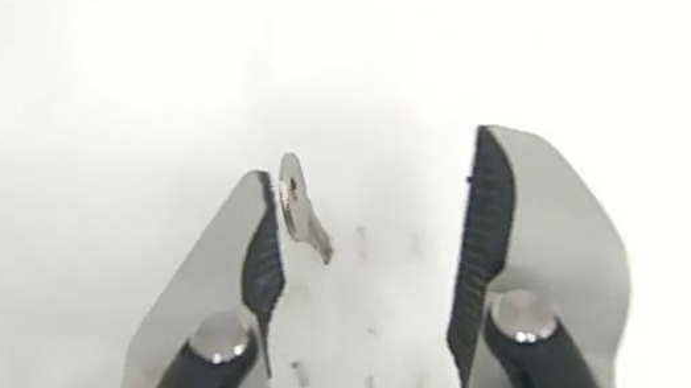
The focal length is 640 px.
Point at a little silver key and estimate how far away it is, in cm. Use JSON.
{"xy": [301, 213], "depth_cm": 15.2}
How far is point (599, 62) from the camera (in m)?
0.169
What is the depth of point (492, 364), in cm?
8.0
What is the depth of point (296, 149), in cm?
15.2
